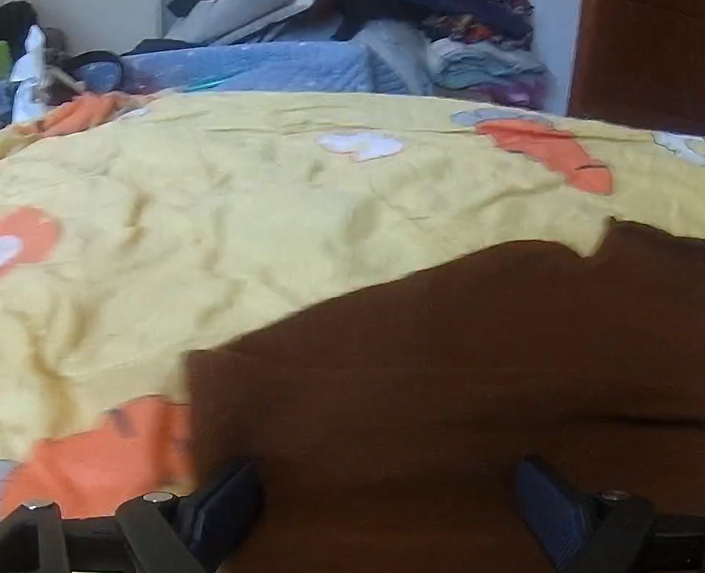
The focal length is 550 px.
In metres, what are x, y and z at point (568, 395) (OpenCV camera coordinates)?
(0.068, 0.034, 0.161)

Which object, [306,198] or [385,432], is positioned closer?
[385,432]

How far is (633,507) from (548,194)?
0.278 m

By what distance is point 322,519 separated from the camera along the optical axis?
136 millimetres

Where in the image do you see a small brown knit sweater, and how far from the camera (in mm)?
[540, 365], 174 mm

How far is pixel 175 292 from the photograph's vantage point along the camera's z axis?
241mm

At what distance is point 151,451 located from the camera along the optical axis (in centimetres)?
16.4

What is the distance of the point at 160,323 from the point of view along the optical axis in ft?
0.727

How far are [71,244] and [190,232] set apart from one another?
7.1 centimetres

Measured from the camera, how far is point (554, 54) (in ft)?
6.899

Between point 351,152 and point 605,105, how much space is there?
2.203m

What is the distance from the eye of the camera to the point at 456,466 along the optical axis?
0.146m

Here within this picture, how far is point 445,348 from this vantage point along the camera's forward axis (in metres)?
0.183

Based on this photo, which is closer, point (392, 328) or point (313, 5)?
point (392, 328)

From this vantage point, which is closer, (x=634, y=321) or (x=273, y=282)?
(x=634, y=321)

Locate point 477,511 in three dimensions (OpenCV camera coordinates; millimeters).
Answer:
(33, 60, 136)

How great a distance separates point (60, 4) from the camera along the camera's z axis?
6.670ft

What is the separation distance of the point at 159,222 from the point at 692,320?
274 millimetres

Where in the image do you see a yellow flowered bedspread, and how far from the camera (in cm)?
(138, 233), 28.8 cm
